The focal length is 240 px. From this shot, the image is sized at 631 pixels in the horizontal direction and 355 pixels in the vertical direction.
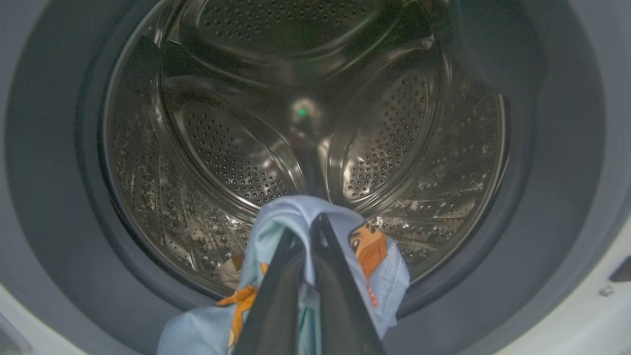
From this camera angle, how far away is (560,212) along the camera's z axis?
0.415 feet

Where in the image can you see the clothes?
(375, 266)

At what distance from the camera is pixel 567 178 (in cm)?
11.8

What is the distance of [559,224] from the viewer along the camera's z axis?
128 millimetres

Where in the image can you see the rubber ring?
(552, 196)

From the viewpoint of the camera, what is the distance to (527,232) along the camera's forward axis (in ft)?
0.49

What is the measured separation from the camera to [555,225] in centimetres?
13.0

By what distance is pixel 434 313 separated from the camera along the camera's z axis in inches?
8.17

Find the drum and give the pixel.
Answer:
(237, 162)
